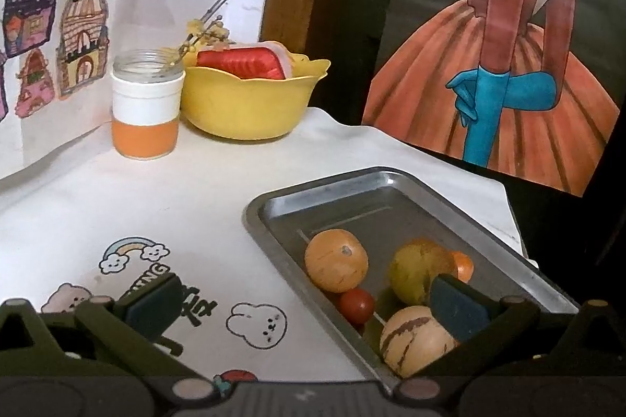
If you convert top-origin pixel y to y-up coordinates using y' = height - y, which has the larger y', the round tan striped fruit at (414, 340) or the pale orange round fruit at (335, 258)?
the pale orange round fruit

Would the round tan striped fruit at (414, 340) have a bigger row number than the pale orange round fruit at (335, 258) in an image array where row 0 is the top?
yes

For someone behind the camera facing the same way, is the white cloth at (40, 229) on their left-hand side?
yes

